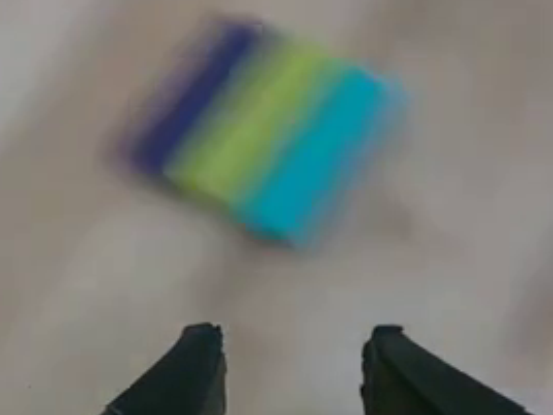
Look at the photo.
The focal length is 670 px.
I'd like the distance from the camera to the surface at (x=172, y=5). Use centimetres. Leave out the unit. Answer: 28.6
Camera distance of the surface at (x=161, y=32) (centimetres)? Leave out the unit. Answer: 28.1
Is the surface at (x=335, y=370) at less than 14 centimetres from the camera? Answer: no
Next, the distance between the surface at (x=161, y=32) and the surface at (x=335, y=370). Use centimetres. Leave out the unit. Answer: 15.5
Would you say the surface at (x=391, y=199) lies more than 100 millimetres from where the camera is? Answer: yes
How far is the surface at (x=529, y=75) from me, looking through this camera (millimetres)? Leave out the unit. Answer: 288
